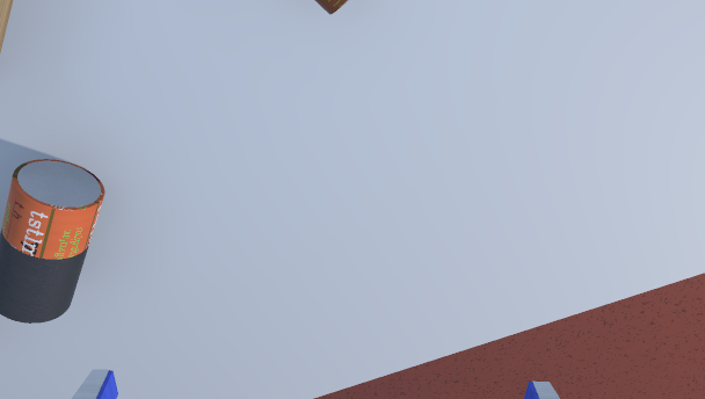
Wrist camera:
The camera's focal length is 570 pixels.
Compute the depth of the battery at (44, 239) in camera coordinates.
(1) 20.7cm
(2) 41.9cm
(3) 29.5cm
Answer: (1)
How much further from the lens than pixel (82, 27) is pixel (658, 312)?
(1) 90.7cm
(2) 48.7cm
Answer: (1)
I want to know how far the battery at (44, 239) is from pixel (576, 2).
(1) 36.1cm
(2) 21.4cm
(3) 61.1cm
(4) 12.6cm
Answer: (2)
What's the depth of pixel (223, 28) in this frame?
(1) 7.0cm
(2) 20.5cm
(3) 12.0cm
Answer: (2)
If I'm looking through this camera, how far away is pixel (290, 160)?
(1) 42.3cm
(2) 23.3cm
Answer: (2)
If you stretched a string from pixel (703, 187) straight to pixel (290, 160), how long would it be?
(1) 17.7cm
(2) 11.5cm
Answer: (1)
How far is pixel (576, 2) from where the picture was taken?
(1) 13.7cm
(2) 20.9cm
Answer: (2)
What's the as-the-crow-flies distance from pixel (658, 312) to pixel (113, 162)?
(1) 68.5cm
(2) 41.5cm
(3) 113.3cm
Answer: (3)
